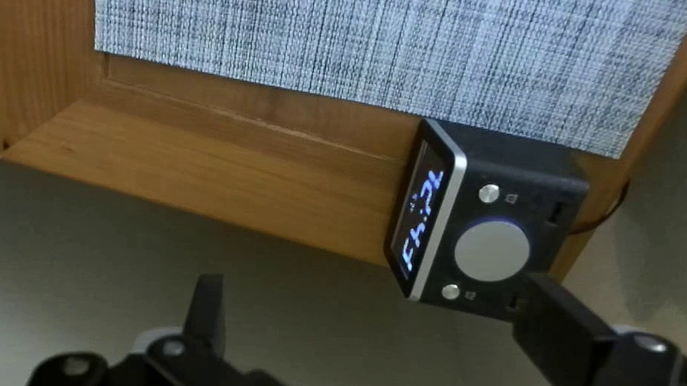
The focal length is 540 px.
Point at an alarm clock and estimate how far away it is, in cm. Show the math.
Position in the image: (490, 228)
Edge pixels: (463, 310), (506, 134)
Span in the image = sqrt((506 - 463)^2 + (310 - 134)^2) = 181 px
Physical span: about 10.4 cm
Depth = focal length * physical span / span in the image = 540 * 10.4 / 181 = 31.0 cm
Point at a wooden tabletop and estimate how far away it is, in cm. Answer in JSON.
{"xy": [208, 168], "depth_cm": 37.5}
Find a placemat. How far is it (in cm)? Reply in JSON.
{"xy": [386, 35], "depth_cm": 31.2}
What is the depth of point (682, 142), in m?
0.41
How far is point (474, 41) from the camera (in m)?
0.31
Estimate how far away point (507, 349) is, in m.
0.60
